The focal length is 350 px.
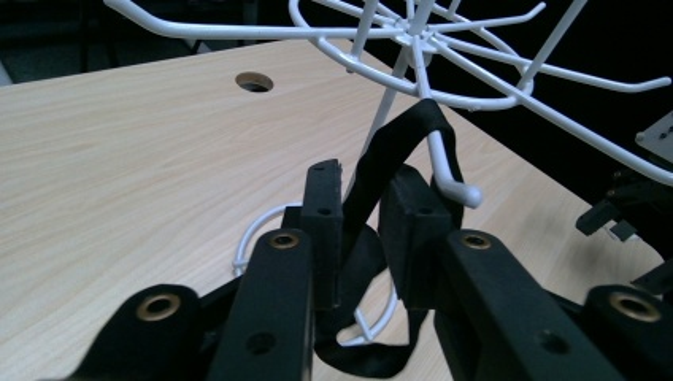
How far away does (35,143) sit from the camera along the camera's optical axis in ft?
0.992

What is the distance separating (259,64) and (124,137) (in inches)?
8.96

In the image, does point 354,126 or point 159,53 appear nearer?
point 354,126

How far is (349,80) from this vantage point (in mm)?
531

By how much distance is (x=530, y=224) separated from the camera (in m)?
0.407

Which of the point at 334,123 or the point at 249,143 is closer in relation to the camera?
the point at 249,143

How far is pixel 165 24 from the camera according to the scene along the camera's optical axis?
0.307 ft

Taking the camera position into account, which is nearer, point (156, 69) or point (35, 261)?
point (35, 261)

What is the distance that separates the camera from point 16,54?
140.7cm

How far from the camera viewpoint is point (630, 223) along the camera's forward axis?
446 mm

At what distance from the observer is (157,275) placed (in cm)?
25.2

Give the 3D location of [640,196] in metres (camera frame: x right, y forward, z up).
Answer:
(0.295, 0.332, -0.005)

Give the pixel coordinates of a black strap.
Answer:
(397, 135)

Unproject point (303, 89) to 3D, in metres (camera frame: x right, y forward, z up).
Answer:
(-0.045, 0.477, 0.140)

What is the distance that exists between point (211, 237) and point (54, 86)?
0.827 feet

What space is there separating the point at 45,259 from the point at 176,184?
0.108 metres

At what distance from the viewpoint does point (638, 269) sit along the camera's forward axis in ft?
1.330

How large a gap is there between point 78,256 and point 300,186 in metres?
0.190
